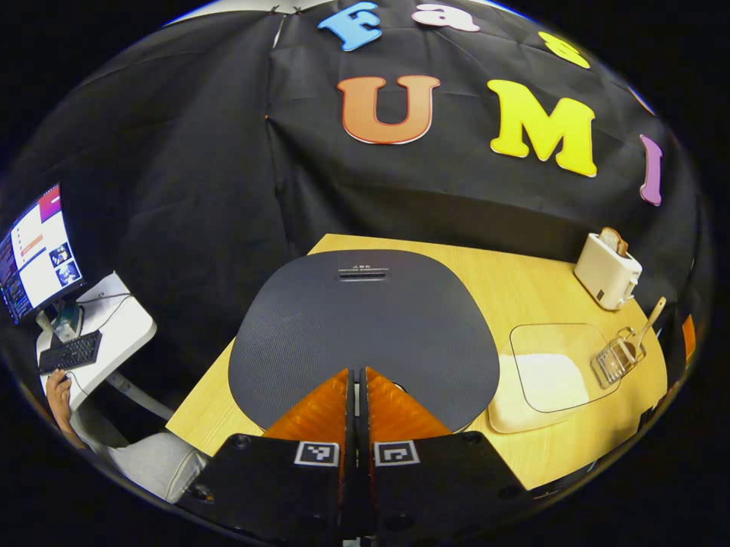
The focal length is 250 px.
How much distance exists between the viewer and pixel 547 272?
1.836ft

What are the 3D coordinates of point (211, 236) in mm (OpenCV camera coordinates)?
(-528, -145, 703)

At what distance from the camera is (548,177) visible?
45.9cm

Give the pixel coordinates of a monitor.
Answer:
(31, 254)

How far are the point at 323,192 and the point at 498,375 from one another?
776 mm

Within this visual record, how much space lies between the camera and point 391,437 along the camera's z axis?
7.0 cm

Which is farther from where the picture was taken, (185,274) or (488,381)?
(185,274)

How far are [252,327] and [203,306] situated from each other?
82.2 centimetres

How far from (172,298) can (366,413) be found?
90.0 centimetres

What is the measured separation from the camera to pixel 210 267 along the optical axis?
0.75 metres

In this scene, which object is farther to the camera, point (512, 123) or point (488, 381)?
point (512, 123)

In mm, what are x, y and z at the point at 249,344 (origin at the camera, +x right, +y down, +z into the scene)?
(-79, 55, 145)

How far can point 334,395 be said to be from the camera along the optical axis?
103mm

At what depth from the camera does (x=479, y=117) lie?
0.46 metres

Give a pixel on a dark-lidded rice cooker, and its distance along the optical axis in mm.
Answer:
(362, 327), 164 mm

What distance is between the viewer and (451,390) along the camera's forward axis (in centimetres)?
11.6

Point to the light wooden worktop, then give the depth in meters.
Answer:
(529, 281), 0.529 meters

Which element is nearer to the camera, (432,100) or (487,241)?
(432,100)

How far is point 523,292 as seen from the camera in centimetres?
49.1

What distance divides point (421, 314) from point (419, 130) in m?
0.61
